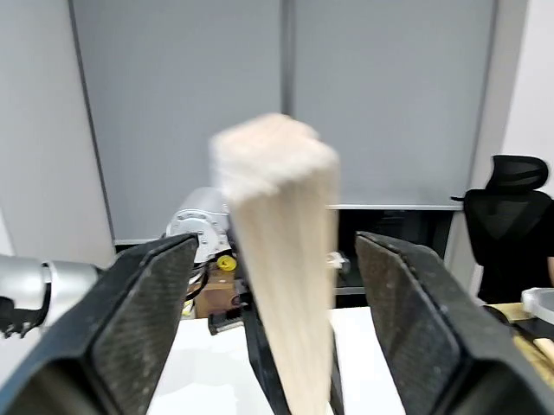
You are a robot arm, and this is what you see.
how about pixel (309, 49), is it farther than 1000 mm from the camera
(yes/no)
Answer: Yes
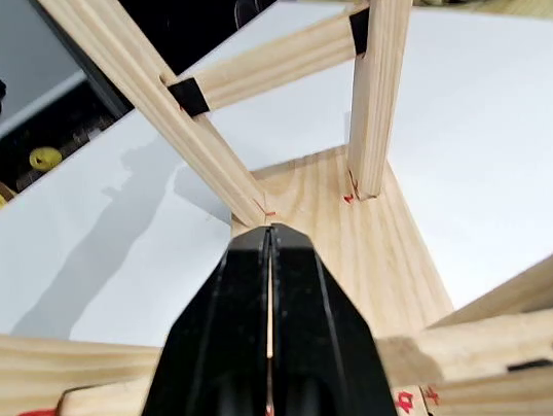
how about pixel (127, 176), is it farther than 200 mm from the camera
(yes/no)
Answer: Yes
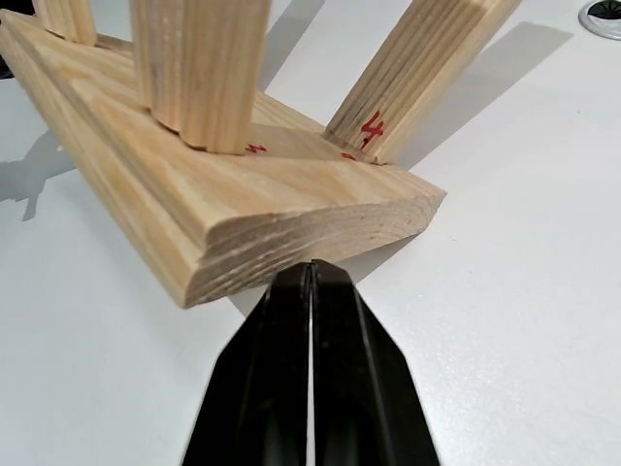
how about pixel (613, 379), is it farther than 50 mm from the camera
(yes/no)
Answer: Yes
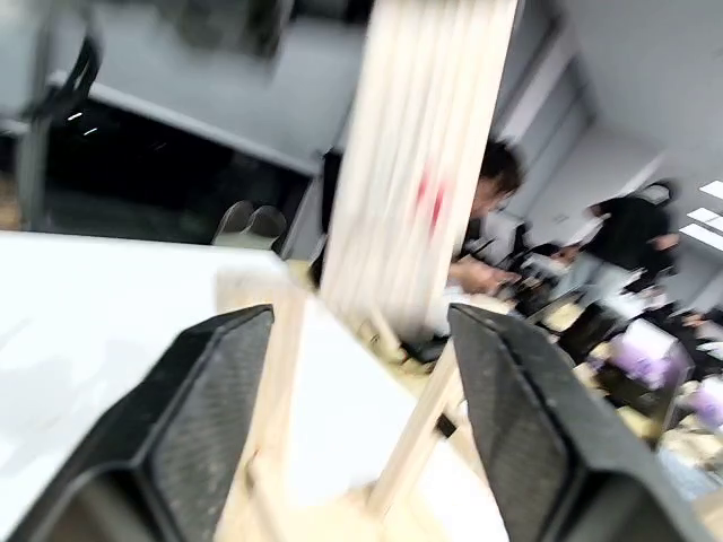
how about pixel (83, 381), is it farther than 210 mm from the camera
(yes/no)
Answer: Yes
